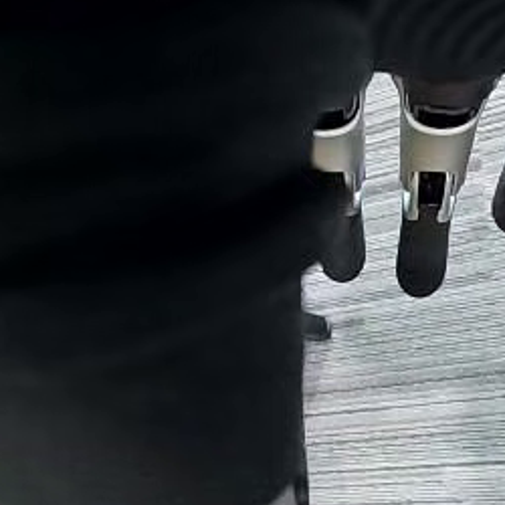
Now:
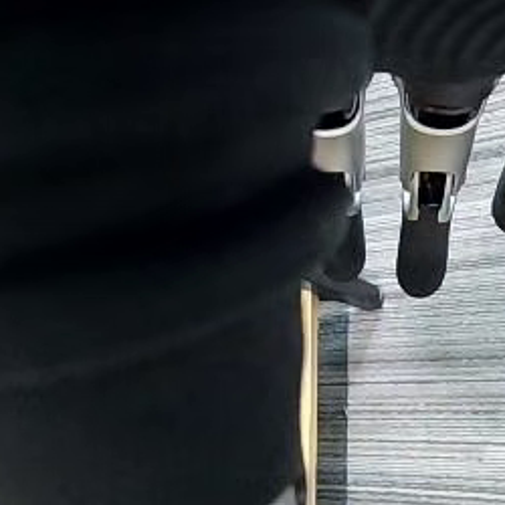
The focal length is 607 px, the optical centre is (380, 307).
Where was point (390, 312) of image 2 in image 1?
[340, 342]
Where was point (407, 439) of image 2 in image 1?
[366, 468]
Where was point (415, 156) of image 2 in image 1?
on the gripper
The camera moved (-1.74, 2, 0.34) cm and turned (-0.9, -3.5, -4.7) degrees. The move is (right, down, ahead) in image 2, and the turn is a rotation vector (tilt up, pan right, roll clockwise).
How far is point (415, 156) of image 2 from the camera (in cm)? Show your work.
Same point in image 1: it moves with the camera, so can't triangulate
Estimated depth ≈ 13.7 cm
